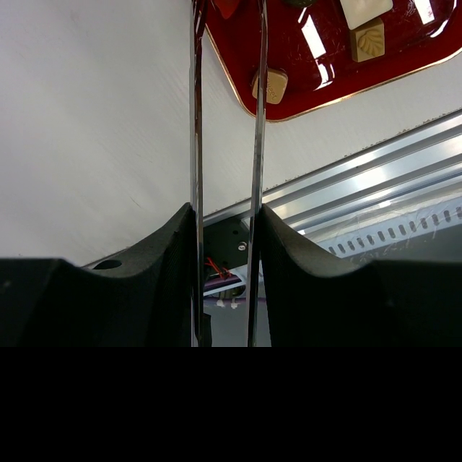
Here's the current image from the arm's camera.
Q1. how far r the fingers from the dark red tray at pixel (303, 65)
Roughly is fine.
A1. ~14cm

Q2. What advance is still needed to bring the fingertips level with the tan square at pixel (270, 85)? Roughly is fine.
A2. ~11cm

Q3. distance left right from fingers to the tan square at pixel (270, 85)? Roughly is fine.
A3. 3cm to the right

